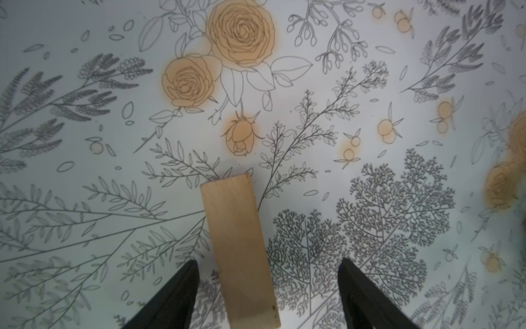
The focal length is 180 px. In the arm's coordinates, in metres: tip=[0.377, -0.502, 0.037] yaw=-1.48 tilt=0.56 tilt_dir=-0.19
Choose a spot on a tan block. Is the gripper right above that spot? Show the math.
Tan block: pixel (240, 248)
Spot straight below the gripper: (265, 267)
Gap right in the image ≈ -0.013 m
Gap up in the image ≈ 0.011 m
Image right, in the arm's axes = (cos(yaw), sin(yaw)) = (cos(-1.48), sin(-1.48)) = (0.091, -0.996)
Image up, in the arm's axes = (-sin(yaw), cos(yaw)) = (0.996, 0.091)
Move = gap right × image right + gap up × image up = -0.013 × (0.091, -0.996) + 0.011 × (0.996, 0.091) = (0.010, 0.014) m
New position = tip + move = (0.377, -0.502) + (0.010, 0.014) = (0.387, -0.488) m
Length of the move = √(0.010² + 0.014²) = 0.017 m
Lined up (within 0.02 m)? 0.017 < 0.02, so yes
